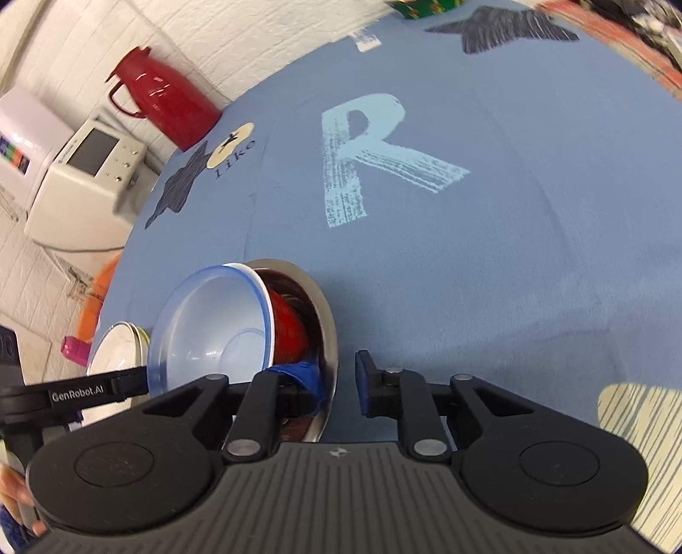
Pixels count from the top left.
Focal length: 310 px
Out of the point at x=196, y=308 and the red thermos near x=166, y=100, the one further from the camera is the red thermos near x=166, y=100.
Out of the white appliance near x=85, y=175 and the red bowl near x=290, y=328, the one further from the camera is the white appliance.
Out of the point at x=363, y=375 and the point at x=306, y=213, the one further from the camera is the point at x=306, y=213.
Out of the point at x=409, y=411 and the point at x=344, y=382, the one further from the camera is the point at x=344, y=382.
Out of the point at x=546, y=163 and the point at x=207, y=152, the one further from the camera is the point at x=207, y=152.
From the white appliance near x=85, y=175 to the red thermos near x=166, y=100 it is 27.3 centimetres.
